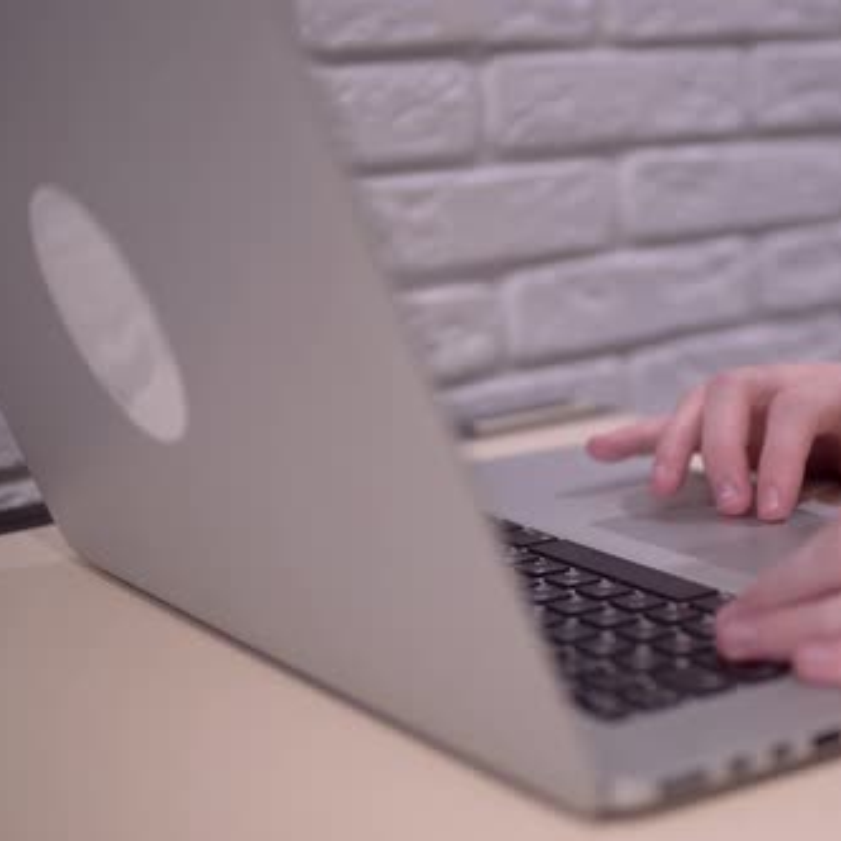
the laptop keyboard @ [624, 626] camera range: 65.6cm
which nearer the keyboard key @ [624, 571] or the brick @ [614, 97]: the keyboard key
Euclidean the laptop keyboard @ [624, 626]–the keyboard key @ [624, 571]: 5.7cm
